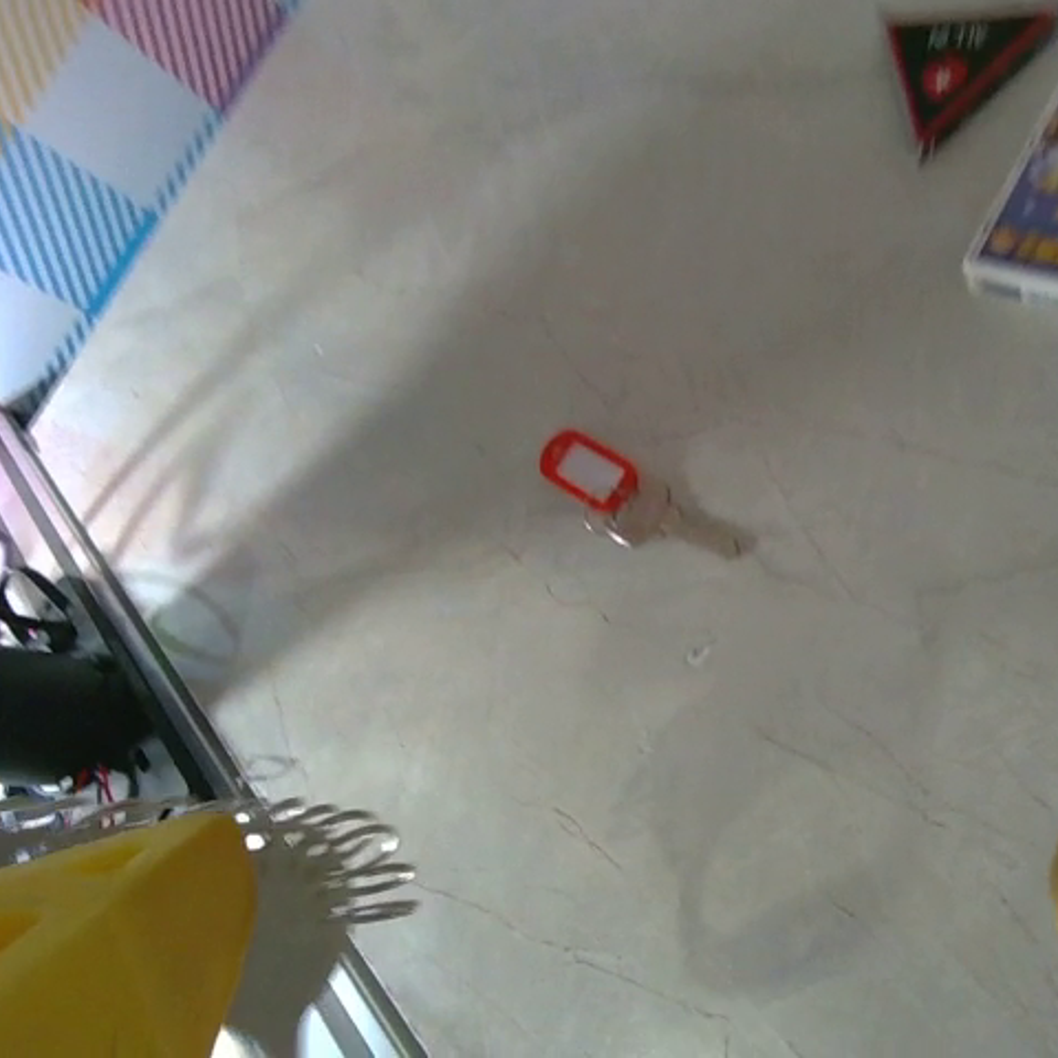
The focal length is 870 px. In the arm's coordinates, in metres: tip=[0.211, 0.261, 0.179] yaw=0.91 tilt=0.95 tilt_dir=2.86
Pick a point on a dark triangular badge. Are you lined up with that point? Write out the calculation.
Dark triangular badge: pixel (957, 60)
Spot straight below the gripper: (939, 878)
Gap right in the picture ≈ 0.045 m
Gap up in the picture ≈ 0.258 m
Picture right, in the arm's axes = (cos(yaw), sin(yaw)) = (cos(0.91), sin(0.91)) = (0.614, 0.790)
Picture up, in the arm's axes = (-sin(yaw), cos(yaw)) = (-0.790, 0.614)
Move = gap right × picture right + gap up × picture up = 0.045 × (0.614, 0.790) + 0.258 × (-0.790, 0.614) = (-0.176, 0.194) m
Goal = tip + move = (0.211, 0.261) + (-0.176, 0.194) = (0.035, 0.455) m
Length of the move = √((-0.176)² + 0.194²) = 0.262 m
Lined up (within 0.02 m)? 0.262 ≥ 0.02, so no
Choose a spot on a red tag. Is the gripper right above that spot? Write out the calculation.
Red tag: pixel (580, 463)
Spot straight below the gripper: (939, 878)
Gap right in the picture ≈ -0.111 m
Gap up in the picture ≈ 0.148 m
Picture right, in the arm's axes = (cos(yaw), sin(yaw)) = (cos(0.91), sin(0.91)) = (0.614, 0.790)
Picture up, in the arm's axes = (-sin(yaw), cos(yaw)) = (-0.790, 0.614)
Move = gap right × picture right + gap up × picture up = -0.111 × (0.614, 0.790) + 0.148 × (-0.790, 0.614) = (-0.185, 0.003) m
Goal = tip + move = (0.211, 0.261) + (-0.185, 0.003) = (0.026, 0.264) m
Length of the move = √((-0.185)² + 0.003²) = 0.185 m
Lined up (within 0.02 m)? 0.185 ≥ 0.02, so no
